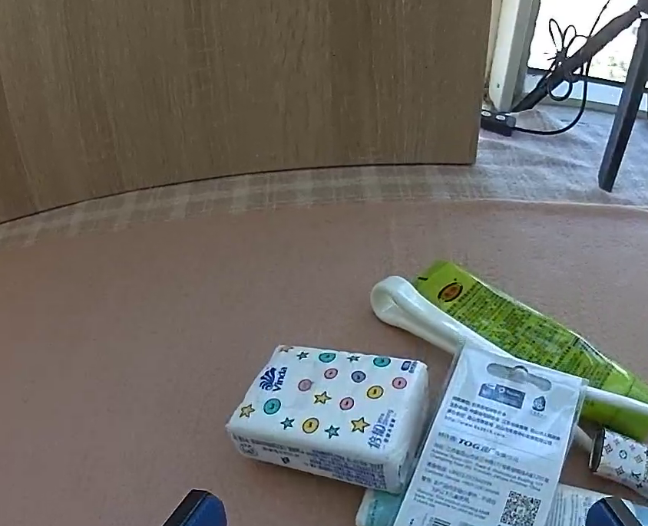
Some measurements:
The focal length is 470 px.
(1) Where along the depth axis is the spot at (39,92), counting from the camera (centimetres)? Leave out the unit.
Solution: 31.2
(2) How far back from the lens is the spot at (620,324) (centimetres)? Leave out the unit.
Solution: 23.1
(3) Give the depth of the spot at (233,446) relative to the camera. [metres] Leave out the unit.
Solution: 0.201
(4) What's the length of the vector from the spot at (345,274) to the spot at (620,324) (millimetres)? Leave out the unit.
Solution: 163
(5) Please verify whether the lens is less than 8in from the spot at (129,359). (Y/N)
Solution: N
